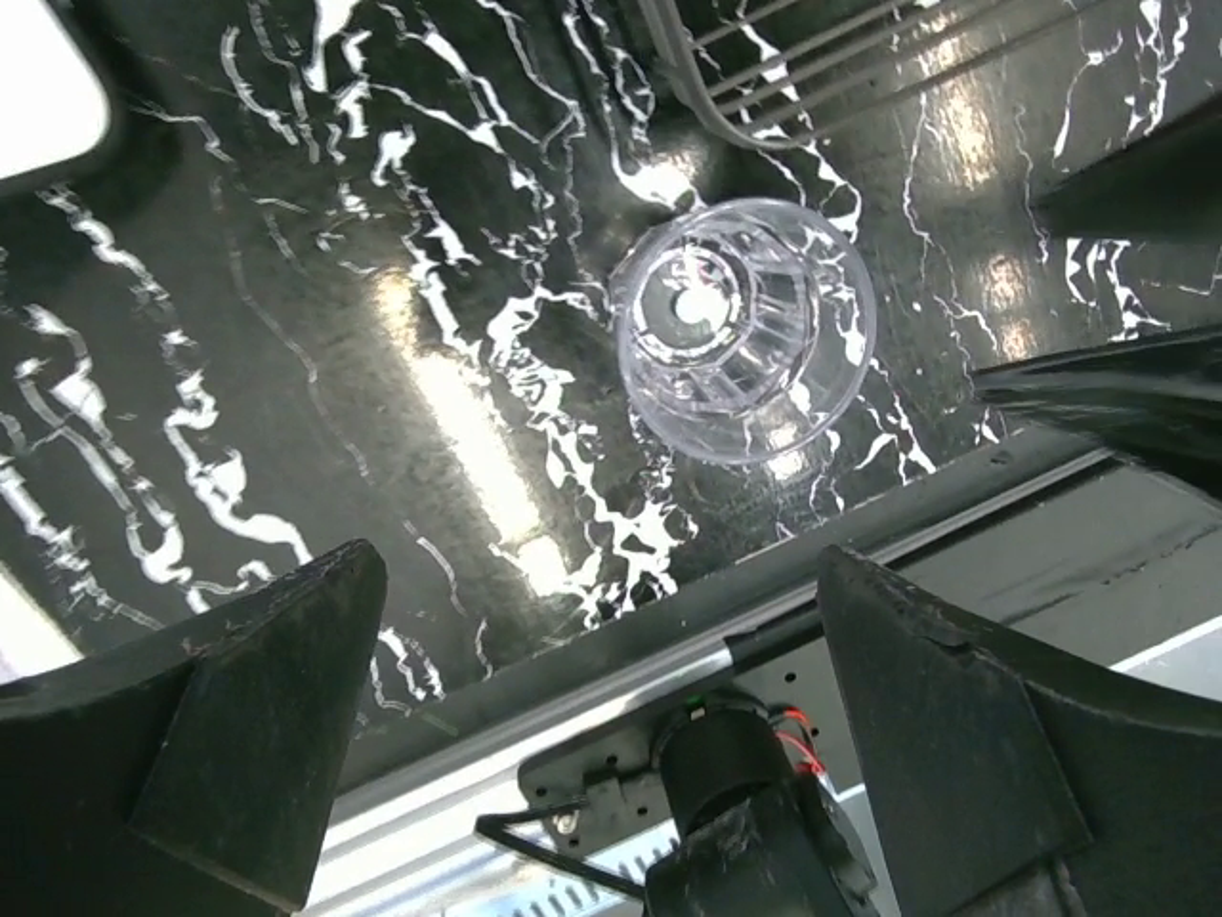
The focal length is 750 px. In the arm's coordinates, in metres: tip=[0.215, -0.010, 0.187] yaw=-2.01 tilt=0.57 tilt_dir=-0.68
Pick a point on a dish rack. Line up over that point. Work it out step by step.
Dish rack: at (774, 75)
Spot straight below the gripper: (545, 381)
Gap right in the image ≈ 0.091 m
Gap up in the image ≈ 0.121 m
Image right, in the arm's axes = (cos(yaw), sin(yaw)) = (cos(-2.01), sin(-2.01)) = (-0.425, -0.905)
Image up, in the arm's axes = (-sin(yaw), cos(yaw)) = (0.905, -0.425)
Move = gap right × image right + gap up × image up = 0.091 × (-0.425, -0.905) + 0.121 × (0.905, -0.425) = (0.071, -0.134) m
Goal = tip + move = (0.215, -0.010) + (0.071, -0.134) = (0.286, -0.144) m
Distance to move = √(0.071² + (-0.134)²) = 0.152 m
Lined up already (within 0.02 m)? 0.152 ≥ 0.02, so no
